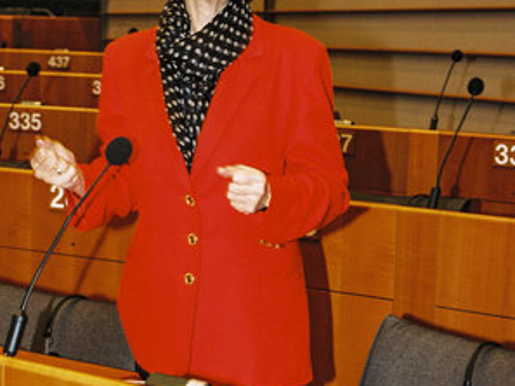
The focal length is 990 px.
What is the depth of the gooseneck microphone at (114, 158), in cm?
138.8
